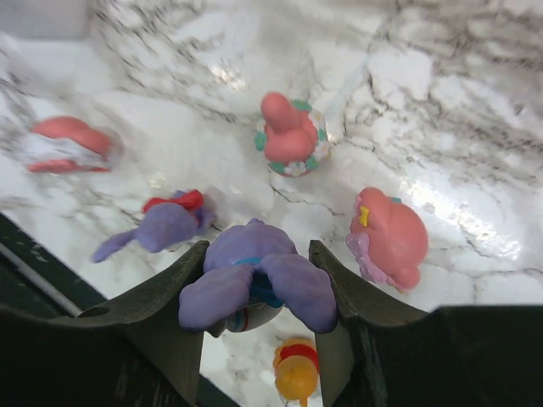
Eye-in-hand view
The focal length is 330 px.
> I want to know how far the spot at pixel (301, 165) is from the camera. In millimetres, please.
It's about 181 mm away.
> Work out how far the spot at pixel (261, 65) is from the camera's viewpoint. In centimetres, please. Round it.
23 cm from the camera.
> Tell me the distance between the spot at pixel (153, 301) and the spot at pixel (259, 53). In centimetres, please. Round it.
Looks like 20 cm.
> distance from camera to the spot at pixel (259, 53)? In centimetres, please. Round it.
Roughly 23 cm from the viewpoint.
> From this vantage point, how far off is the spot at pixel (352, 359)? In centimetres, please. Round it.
It's 7 cm away.
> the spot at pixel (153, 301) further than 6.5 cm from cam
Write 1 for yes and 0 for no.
1
